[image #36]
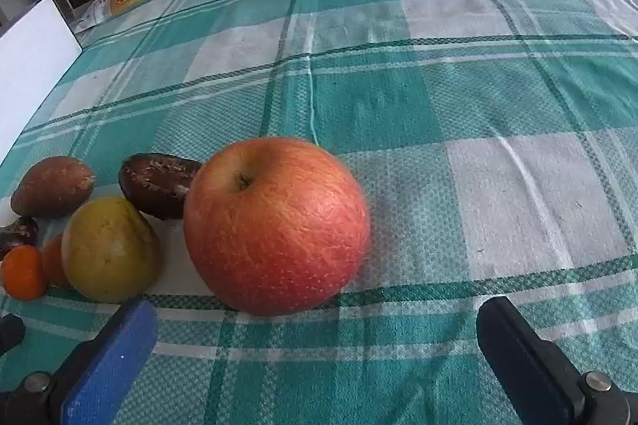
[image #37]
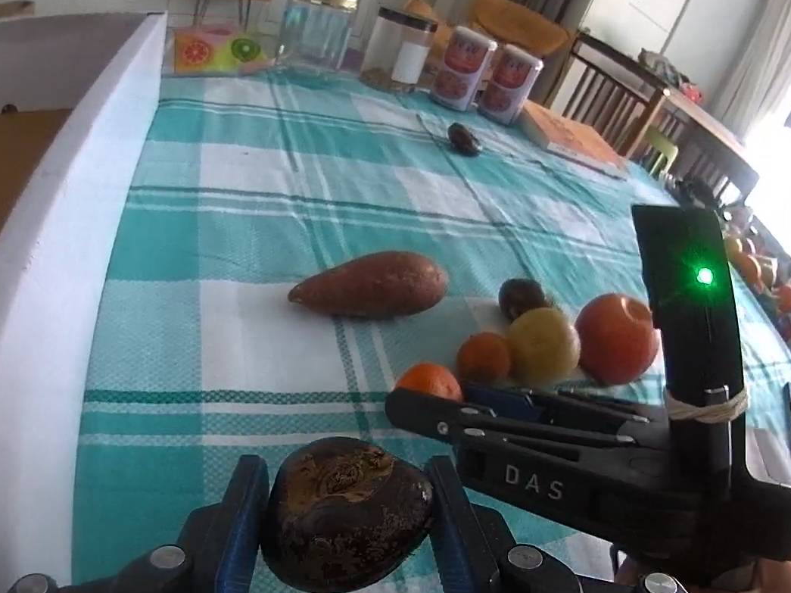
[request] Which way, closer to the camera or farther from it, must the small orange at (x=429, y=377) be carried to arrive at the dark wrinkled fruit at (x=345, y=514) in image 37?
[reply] Closer
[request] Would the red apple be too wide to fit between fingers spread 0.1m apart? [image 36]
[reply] No
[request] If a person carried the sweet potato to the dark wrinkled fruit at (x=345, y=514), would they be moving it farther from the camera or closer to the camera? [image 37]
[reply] Closer
